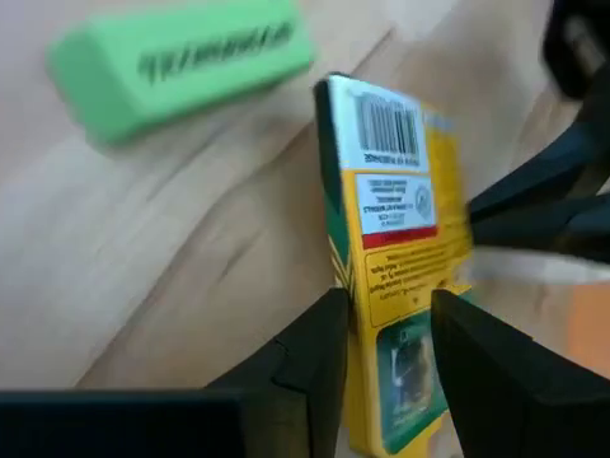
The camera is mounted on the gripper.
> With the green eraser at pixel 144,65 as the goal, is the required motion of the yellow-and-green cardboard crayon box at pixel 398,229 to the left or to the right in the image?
left
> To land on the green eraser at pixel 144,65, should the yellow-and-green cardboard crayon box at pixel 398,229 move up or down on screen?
up
